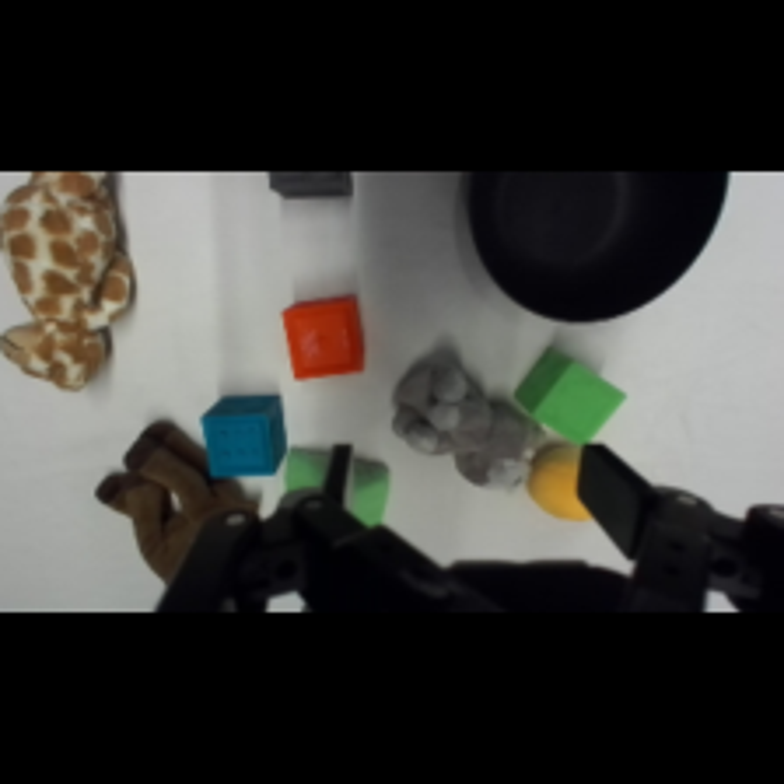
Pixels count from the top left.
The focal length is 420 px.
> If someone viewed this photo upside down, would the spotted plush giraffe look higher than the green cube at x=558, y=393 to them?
no
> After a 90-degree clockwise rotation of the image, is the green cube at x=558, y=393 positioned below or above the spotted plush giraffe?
below
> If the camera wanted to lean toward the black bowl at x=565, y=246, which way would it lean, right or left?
right
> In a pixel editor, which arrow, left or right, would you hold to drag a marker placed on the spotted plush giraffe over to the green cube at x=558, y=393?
right
